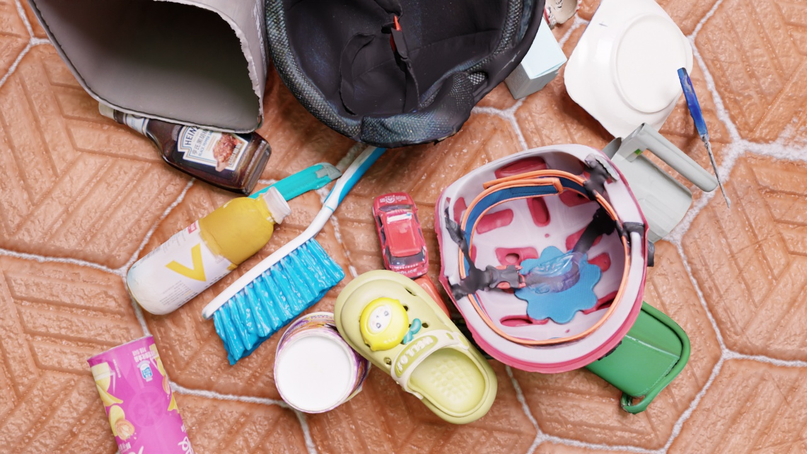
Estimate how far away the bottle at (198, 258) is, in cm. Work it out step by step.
Opposite edges: (135, 300), (283, 197)
Actual size ≈ 20.1 cm
Size in the image = √((283 - 135)² + (300 - 197)²) = 180 px
Focal length ≈ 580 px
Depth = focal length · actual size / size in the image = 580 · 20.1 / 180 = 64.8 cm
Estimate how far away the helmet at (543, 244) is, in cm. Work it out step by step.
Opposite edges: (544, 146), (543, 373)
Actual size ≈ 23.9 cm
Size in the image = √((544 - 543)² + (373 - 146)²) = 227 px
Depth = focal length · actual size / size in the image = 580 · 23.9 / 227 = 61.1 cm
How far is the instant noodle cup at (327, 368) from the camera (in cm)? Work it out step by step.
Opposite edges: (290, 324), (347, 401)
Actual size ≈ 10.4 cm
Size in the image = √((347 - 290)² + (401 - 324)²) = 96 px
Depth = focal length · actual size / size in the image = 580 · 10.4 / 96 = 62.8 cm
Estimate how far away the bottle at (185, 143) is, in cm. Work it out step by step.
Opposite edges: (99, 111), (270, 153)
Actual size ≈ 20.5 cm
Size in the image = √((270 - 99)² + (153 - 111)²) = 176 px
Depth = focal length · actual size / size in the image = 580 · 20.5 / 176 = 67.6 cm
